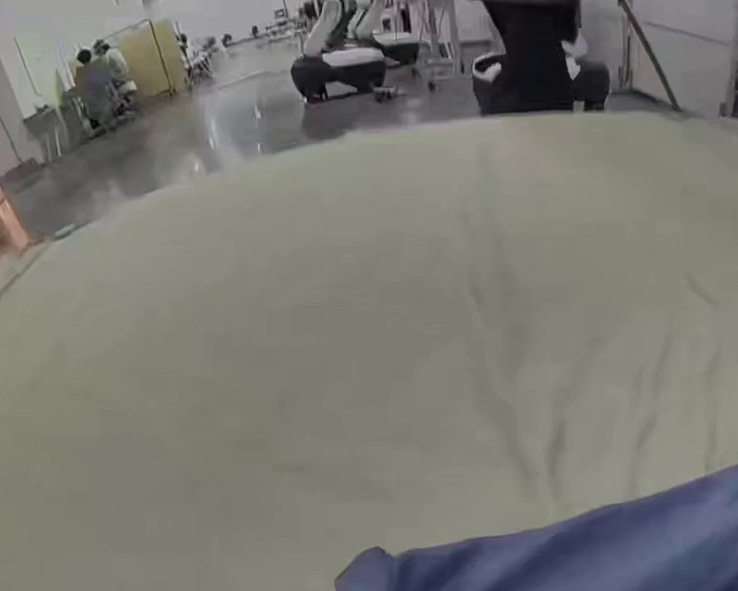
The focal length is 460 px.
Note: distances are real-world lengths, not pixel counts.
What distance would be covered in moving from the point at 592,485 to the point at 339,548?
0.146m

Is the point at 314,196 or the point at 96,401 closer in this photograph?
the point at 96,401

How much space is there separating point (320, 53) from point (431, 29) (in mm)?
1218

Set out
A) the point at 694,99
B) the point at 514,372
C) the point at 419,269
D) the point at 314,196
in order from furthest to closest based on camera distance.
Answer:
the point at 694,99, the point at 314,196, the point at 419,269, the point at 514,372

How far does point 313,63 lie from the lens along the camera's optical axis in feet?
10.598

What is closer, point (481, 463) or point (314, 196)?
point (481, 463)

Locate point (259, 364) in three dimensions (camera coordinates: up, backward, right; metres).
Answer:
(-0.052, -0.348, -0.086)

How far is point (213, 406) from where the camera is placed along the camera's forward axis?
1.049ft

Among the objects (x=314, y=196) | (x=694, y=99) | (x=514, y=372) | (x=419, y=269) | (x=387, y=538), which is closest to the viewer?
(x=387, y=538)

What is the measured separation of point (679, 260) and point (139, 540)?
51.0cm

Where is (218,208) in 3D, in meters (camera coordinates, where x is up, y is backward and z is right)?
(0.134, -0.649, -0.218)

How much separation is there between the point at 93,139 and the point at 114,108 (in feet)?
1.769

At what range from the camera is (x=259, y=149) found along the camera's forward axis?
8.784ft

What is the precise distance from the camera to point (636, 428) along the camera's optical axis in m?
0.242

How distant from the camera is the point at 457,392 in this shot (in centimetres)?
29.1

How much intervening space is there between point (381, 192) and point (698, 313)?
393mm

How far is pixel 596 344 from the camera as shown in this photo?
0.306 metres

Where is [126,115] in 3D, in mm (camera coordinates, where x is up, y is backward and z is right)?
(2786, -5856, -3455)

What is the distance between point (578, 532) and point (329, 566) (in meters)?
0.129

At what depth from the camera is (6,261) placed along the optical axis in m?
0.772

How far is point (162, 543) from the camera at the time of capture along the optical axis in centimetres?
23.1

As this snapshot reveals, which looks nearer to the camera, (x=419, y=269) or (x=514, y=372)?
(x=514, y=372)

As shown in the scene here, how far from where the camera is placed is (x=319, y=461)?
0.264 m
